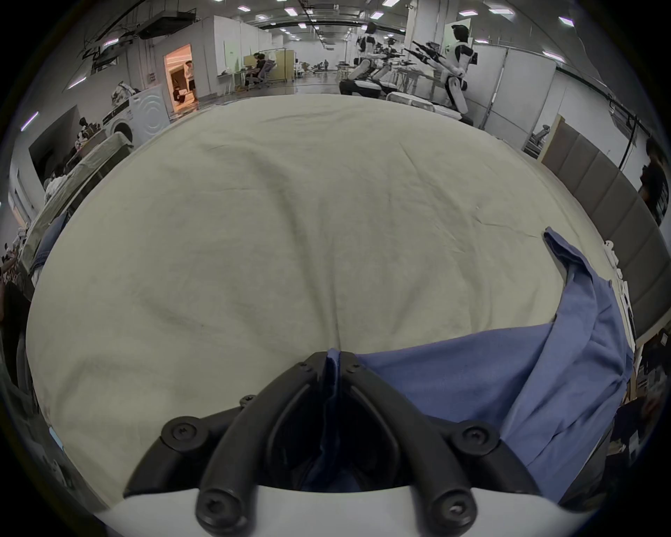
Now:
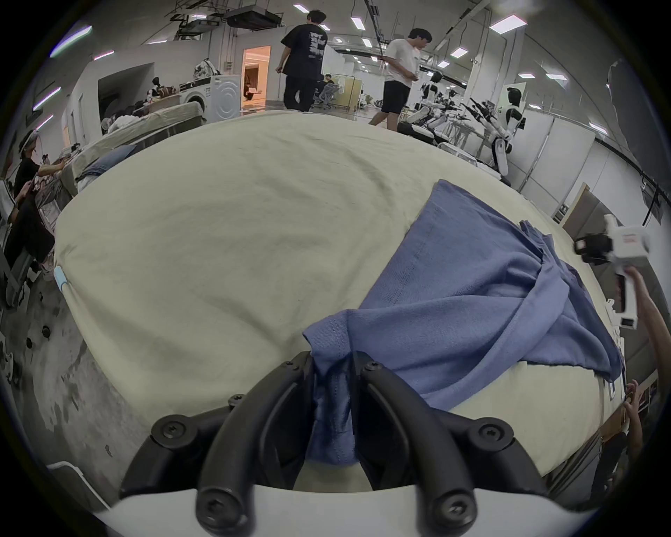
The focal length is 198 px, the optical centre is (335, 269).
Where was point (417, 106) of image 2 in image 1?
[357, 61]
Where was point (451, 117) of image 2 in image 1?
[395, 65]
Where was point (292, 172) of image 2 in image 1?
[165, 245]
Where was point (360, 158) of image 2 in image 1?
[271, 160]
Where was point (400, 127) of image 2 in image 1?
[343, 87]
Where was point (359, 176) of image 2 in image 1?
[262, 207]
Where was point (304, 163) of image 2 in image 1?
[184, 213]
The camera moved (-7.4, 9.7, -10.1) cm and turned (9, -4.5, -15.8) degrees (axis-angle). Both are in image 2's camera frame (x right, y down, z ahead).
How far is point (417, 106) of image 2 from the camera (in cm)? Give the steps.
Match in image 1: (357, 61)
Lens distortion: too large to triangulate
Depth ≈ 262.1 cm
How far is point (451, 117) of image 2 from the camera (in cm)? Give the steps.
Match in image 1: (395, 65)
Lens distortion: too large to triangulate
Depth ≈ 309.4 cm
